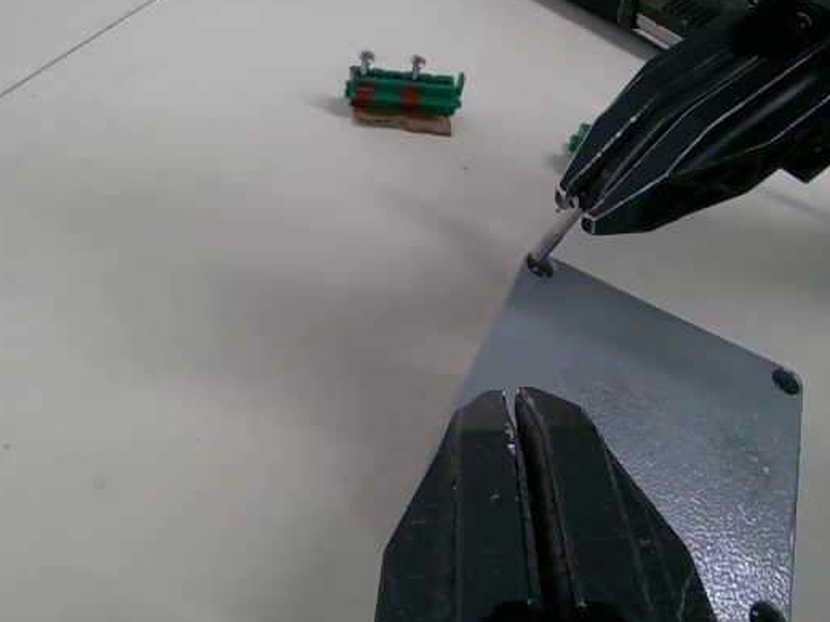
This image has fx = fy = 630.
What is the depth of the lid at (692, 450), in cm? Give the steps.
Actual span ≈ 8.1 cm
Endpoints: (515, 286), (793, 543)
Apparent span = √((793 - 515)² + (543 - 286)²) = 379 px
Distance from the camera = focal length · actual span / apparent span = 630 · 8.1 / 379 = 13.5 cm
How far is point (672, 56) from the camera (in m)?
0.147
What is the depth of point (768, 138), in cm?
13.7
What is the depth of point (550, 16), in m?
0.351
